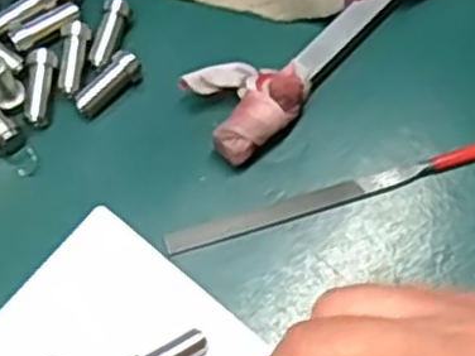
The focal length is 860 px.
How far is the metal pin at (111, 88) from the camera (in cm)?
30.9
